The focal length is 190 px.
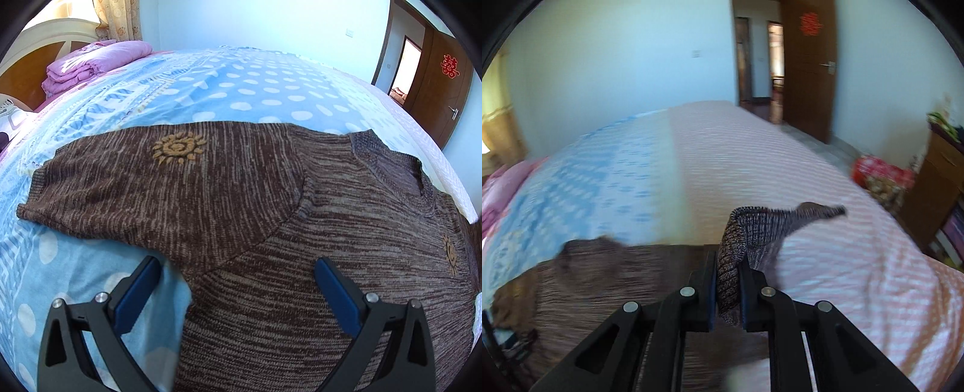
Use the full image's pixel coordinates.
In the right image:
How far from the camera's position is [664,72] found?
145.5cm

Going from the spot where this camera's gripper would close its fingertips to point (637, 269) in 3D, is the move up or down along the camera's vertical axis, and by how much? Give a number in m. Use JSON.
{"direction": "down", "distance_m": 0.052}

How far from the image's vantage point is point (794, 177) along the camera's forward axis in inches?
15.32

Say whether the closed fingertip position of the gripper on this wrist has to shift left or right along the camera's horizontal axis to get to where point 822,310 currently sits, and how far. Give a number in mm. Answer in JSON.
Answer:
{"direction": "right", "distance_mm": 38}

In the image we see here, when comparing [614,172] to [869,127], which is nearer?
[614,172]

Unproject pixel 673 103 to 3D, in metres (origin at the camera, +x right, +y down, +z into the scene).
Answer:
(-0.556, -1.116, 1.700)

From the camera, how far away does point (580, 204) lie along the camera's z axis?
381mm

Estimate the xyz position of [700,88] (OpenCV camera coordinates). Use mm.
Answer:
(-270, -1298, 1687)

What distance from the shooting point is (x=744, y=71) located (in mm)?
2899

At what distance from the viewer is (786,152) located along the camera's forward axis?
0.48 m

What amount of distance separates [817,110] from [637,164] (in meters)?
2.10

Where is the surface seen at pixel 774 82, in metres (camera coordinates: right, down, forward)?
(1.100, -2.847, 3.374)

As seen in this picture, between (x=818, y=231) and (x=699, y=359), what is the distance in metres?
0.26

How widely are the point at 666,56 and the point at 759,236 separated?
6.826 feet

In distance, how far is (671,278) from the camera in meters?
0.23

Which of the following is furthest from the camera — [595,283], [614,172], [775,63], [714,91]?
[775,63]

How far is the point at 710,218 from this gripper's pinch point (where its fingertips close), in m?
0.19

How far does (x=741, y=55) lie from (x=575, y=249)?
3913 mm

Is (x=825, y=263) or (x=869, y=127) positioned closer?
(x=825, y=263)

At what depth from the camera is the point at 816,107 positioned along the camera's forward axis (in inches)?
69.35

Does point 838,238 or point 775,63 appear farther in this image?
point 775,63

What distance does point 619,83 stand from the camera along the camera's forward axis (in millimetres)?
1345

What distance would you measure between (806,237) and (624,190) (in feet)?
1.32

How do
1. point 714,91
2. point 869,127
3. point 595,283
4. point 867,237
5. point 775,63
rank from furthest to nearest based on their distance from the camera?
point 775,63, point 714,91, point 869,127, point 867,237, point 595,283

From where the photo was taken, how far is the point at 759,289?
0.08 meters

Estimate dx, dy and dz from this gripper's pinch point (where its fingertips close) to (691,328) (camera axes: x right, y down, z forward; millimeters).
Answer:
(-15, 12, -66)

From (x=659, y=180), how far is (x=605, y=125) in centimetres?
179.9
